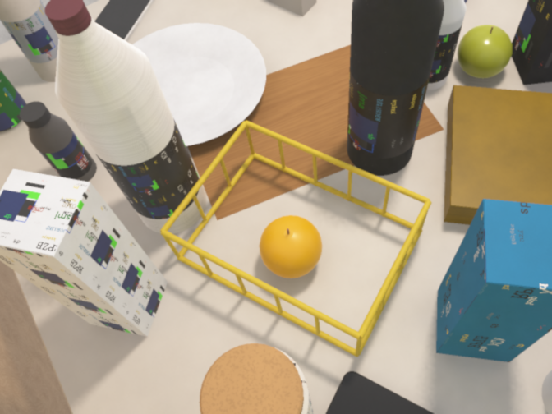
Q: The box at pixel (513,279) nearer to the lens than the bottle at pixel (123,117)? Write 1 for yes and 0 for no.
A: 1
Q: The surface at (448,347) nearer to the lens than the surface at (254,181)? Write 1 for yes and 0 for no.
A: 1
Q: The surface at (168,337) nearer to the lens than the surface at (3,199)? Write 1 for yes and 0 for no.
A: 0
